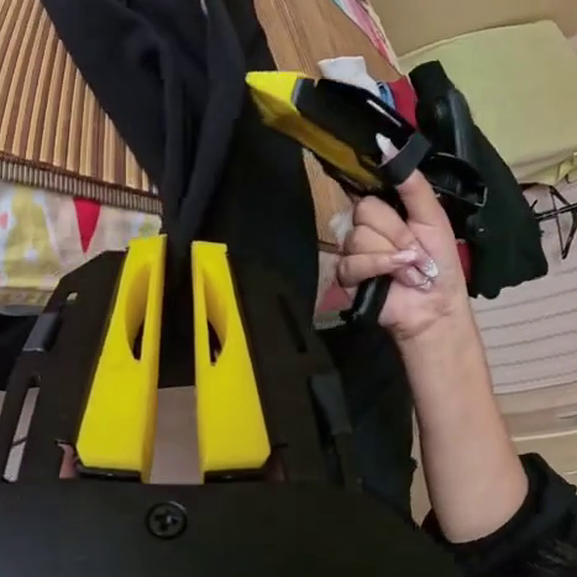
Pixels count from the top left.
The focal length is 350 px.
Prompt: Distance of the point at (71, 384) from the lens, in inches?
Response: Roughly 2.6 inches from the viewpoint.

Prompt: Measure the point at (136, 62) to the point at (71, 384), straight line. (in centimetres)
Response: That's roughly 24.7 centimetres.

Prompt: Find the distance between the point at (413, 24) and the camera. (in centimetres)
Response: 191.4 centimetres.

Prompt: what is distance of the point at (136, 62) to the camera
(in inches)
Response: The point at (136, 62) sits about 8.2 inches away.

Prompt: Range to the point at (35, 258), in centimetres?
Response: Roughly 18.1 centimetres from the viewpoint.

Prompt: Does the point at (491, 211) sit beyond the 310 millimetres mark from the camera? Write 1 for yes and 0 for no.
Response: 1

